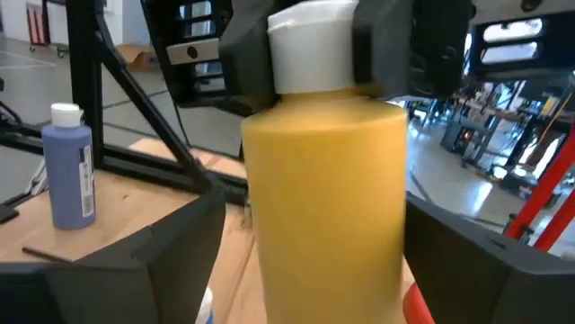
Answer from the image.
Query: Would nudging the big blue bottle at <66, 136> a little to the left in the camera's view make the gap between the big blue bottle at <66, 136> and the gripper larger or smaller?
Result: larger
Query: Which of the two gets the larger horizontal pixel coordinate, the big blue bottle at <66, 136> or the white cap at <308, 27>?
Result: the white cap
